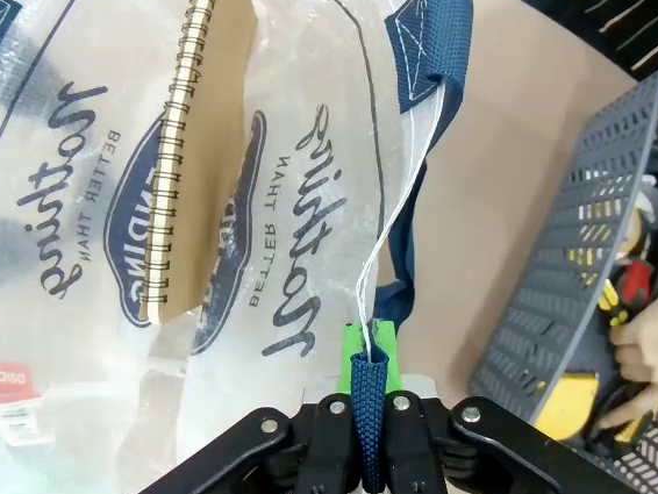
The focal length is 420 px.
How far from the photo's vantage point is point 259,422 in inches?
3.82

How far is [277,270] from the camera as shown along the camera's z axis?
0.21 m

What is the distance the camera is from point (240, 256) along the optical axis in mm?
227

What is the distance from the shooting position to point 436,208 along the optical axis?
333mm

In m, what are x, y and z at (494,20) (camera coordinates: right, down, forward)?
(0.157, -0.218, 0.339)

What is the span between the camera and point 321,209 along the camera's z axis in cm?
19.7

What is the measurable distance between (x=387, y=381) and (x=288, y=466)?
0.04 m

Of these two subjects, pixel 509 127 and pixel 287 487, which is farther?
pixel 509 127

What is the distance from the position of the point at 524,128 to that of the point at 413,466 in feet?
1.13

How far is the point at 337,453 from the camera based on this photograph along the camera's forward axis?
8.5 cm

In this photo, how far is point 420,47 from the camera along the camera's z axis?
13.8 cm

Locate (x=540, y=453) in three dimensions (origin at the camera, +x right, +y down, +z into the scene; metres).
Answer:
(0.047, 0.046, 0.077)

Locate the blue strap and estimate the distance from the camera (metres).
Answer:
(365, 424), 0.106 metres

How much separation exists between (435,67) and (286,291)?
12.2cm

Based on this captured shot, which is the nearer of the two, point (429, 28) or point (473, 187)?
point (429, 28)

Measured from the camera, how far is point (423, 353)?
32.8cm

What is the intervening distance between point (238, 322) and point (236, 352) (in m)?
0.02

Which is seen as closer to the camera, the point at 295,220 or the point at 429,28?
the point at 429,28
